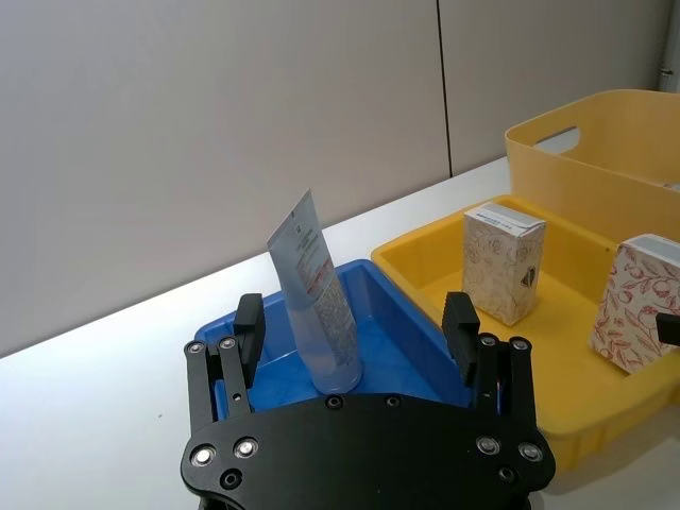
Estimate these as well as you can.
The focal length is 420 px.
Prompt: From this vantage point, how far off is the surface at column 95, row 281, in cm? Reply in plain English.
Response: The surface at column 95, row 281 appears at a camera distance of 47.2 cm.

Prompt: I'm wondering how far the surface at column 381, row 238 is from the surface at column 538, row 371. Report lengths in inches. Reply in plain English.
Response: The estimated distance from the surface at column 381, row 238 to the surface at column 538, row 371 is 10.0 in.

